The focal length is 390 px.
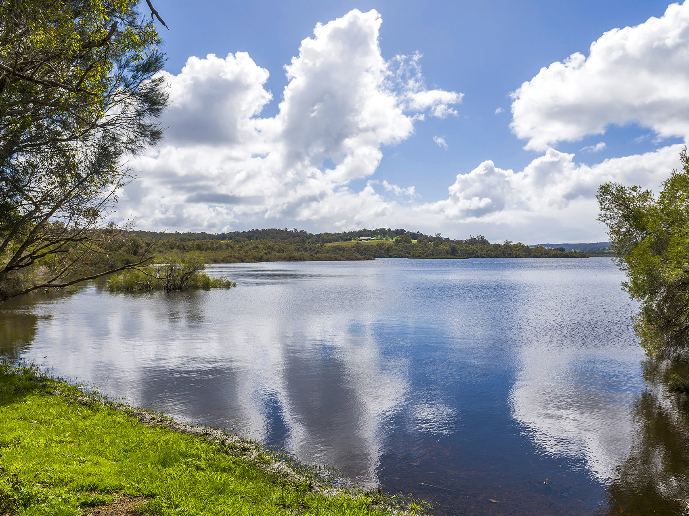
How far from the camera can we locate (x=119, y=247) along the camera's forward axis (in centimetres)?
1428

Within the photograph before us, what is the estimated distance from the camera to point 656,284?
1485 centimetres

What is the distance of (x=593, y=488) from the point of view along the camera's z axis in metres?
9.37

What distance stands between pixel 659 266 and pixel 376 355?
13.9 m

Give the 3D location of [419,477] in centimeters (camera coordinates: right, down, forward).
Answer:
(192, 558, 984)

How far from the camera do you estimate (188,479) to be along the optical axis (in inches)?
295

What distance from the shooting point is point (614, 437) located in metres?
11.9

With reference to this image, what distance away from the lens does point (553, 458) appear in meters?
10.8

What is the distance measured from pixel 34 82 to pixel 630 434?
56.4ft

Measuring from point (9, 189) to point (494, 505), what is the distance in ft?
45.5

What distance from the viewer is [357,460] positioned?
1059cm

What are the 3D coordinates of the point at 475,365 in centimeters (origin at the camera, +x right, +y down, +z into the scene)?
(690, 566, 2032)

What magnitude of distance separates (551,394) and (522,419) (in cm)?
319

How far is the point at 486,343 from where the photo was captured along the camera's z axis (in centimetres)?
2516

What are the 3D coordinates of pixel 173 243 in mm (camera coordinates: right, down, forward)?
(-25194, -2123, 58966)

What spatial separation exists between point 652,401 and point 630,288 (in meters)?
4.62

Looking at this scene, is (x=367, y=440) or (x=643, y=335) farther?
(x=643, y=335)

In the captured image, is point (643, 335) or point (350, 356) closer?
point (643, 335)

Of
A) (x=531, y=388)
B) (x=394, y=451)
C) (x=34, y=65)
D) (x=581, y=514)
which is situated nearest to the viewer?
(x=34, y=65)

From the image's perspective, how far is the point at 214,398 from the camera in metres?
15.4

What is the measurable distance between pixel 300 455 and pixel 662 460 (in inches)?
389

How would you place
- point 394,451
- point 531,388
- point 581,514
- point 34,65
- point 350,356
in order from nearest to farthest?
point 34,65, point 581,514, point 394,451, point 531,388, point 350,356

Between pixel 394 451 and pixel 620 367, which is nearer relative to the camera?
pixel 394 451
